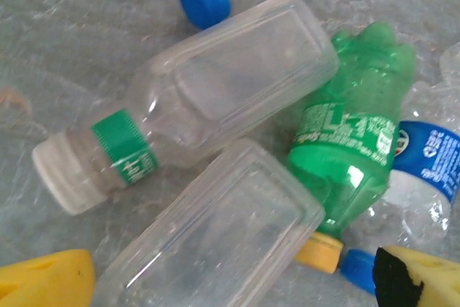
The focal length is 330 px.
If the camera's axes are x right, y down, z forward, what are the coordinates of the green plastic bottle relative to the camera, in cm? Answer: [6.3, 0.5, 17.8]
